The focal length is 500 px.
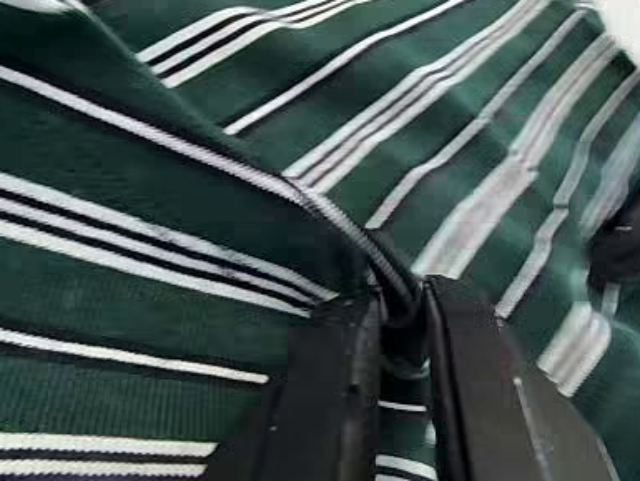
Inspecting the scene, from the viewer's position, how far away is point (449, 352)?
2.73 inches

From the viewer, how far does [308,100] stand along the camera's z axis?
136 millimetres

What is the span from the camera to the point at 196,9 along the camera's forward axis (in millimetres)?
135

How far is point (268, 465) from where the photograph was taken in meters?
0.058

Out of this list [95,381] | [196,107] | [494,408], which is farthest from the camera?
[196,107]

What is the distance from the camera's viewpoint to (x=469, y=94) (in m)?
0.177

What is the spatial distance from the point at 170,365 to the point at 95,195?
34 mm

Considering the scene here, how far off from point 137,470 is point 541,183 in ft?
0.482

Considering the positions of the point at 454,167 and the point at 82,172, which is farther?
the point at 454,167

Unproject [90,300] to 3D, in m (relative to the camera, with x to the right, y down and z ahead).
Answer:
(-0.039, 0.010, 0.089)

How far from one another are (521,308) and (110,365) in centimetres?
9.9

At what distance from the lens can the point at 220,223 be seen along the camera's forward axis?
0.326ft

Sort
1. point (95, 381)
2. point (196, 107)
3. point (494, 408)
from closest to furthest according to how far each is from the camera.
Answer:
point (494, 408), point (95, 381), point (196, 107)

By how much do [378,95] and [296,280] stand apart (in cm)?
7.3

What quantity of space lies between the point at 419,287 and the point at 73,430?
6.4 centimetres

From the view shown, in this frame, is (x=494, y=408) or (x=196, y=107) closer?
(x=494, y=408)

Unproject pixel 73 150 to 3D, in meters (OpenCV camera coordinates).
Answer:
(-0.044, -0.016, 0.096)

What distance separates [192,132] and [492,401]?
72 millimetres

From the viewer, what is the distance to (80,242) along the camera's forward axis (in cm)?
9.2

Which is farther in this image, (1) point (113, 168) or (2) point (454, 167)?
(2) point (454, 167)

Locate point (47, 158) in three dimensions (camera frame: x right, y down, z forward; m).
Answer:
(-0.048, -0.014, 0.095)

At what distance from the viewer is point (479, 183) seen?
14.8 centimetres

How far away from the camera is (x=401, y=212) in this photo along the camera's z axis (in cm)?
13.0
